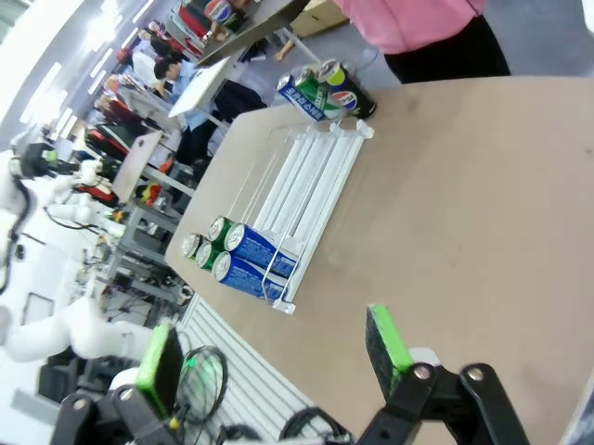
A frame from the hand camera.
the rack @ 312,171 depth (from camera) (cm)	70.1
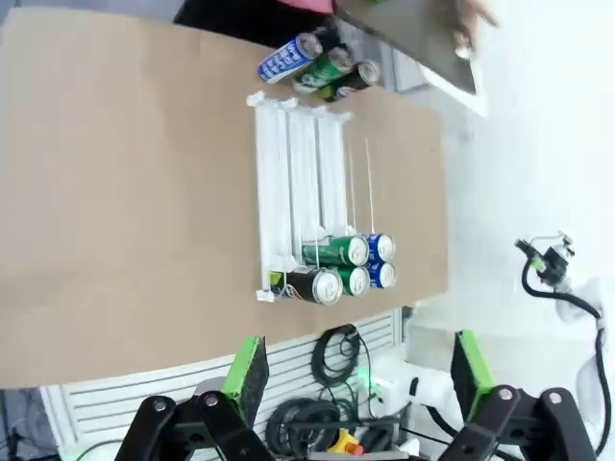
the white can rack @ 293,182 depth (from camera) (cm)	66.6
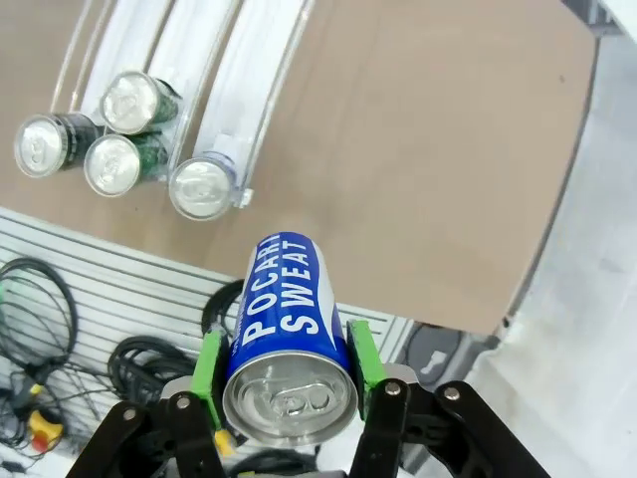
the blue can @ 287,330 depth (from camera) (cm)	12.3
